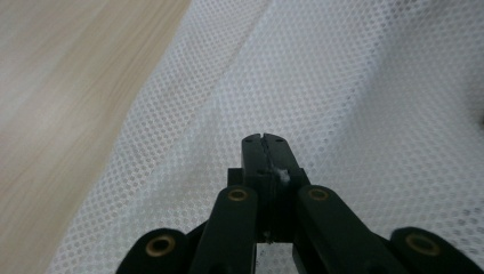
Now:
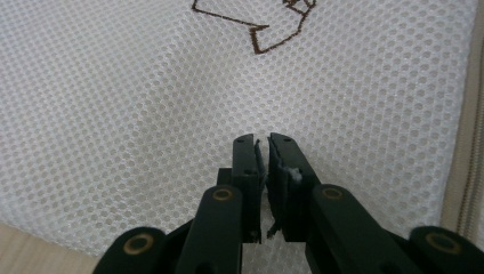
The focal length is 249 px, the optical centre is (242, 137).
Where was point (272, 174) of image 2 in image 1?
on the gripper
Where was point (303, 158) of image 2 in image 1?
on the gripper
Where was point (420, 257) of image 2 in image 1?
on the gripper
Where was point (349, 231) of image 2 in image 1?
on the gripper
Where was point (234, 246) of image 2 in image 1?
on the gripper
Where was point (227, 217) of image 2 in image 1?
on the gripper
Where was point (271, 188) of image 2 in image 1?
on the gripper
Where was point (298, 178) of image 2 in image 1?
on the gripper
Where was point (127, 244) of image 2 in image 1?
on the gripper
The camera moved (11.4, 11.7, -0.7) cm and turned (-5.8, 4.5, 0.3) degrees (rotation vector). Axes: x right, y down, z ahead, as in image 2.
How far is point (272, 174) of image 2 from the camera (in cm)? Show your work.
Match in image 1: it moves with the camera, so can't triangulate
Depth ≈ 9.2 cm
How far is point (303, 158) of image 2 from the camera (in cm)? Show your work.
Match in image 1: it moves with the camera, so can't triangulate
Depth ≈ 8.4 cm
